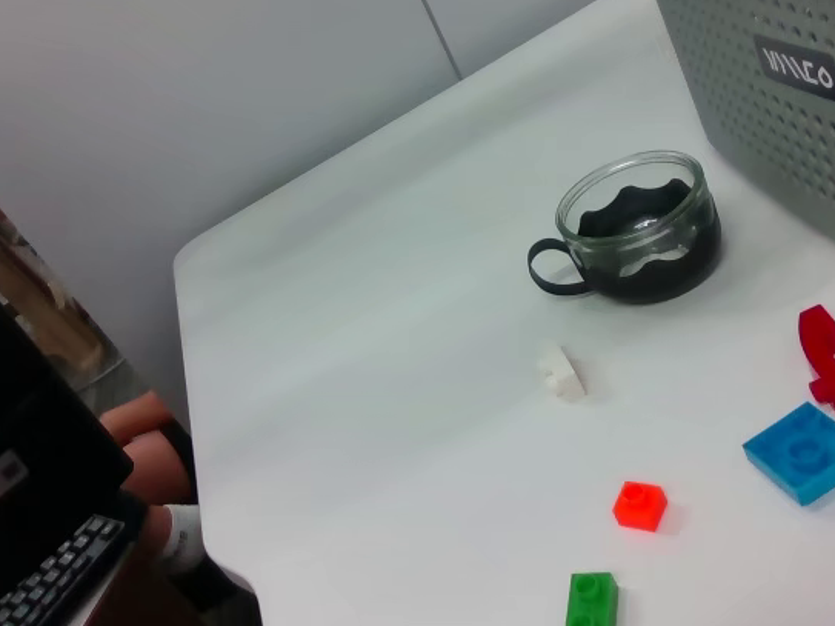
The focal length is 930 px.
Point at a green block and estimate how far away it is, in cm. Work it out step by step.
Pixel: (591, 589)
Edge pixels: (569, 600), (617, 600)
Span in the image = 617 - 569 = 48 px
Actual span ≈ 1.7 cm
Depth = focal length × actual span / span in the image = 930 × 1.7 / 48 = 32.9 cm
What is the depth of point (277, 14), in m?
0.770
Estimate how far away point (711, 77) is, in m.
0.477
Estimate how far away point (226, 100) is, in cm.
78.9
